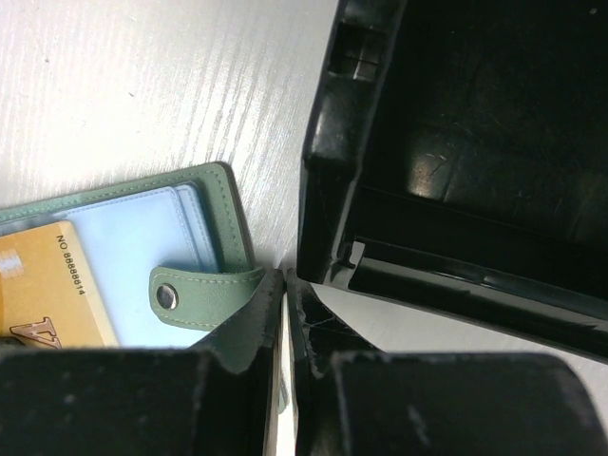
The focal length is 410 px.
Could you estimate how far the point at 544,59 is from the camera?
12.3 centimetres

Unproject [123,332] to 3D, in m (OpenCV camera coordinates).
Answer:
(-0.072, 0.042, 0.161)

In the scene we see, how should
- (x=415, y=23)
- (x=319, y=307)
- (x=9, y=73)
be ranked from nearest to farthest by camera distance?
(x=319, y=307) → (x=415, y=23) → (x=9, y=73)

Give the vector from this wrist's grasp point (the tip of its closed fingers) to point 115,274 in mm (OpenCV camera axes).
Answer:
(-65, 0, 6)

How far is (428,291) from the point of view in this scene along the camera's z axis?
112 mm

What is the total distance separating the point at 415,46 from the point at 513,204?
2.32 inches

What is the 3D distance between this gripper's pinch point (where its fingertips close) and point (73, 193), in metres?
0.088

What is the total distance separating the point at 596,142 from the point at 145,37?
14.8 centimetres

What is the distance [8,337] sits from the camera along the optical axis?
15.7 centimetres

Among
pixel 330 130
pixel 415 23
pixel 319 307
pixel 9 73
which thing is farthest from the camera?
pixel 9 73

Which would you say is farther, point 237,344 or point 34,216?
point 34,216

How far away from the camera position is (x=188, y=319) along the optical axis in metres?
0.152

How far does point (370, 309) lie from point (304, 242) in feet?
0.200

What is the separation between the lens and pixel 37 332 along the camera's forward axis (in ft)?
0.517

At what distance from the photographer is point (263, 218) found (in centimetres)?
14.8

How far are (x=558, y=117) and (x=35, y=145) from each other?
0.182 m

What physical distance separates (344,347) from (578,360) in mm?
112

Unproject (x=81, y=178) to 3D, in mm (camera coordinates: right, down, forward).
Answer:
(-86, -19, 154)

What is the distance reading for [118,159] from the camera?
0.150m

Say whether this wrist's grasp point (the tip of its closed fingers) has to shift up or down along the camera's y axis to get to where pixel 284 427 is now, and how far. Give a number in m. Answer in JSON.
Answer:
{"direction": "down", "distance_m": 0.028}

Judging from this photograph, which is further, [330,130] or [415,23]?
[415,23]

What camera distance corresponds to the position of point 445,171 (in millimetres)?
135

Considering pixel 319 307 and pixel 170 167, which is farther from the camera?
pixel 170 167

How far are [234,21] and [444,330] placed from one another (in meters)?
0.128

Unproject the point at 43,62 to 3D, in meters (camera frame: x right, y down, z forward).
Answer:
(-0.095, -0.060, 0.145)

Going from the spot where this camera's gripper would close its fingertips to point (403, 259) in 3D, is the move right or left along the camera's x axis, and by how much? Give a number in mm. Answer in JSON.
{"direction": "right", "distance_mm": 32}

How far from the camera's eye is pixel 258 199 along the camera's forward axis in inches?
5.76
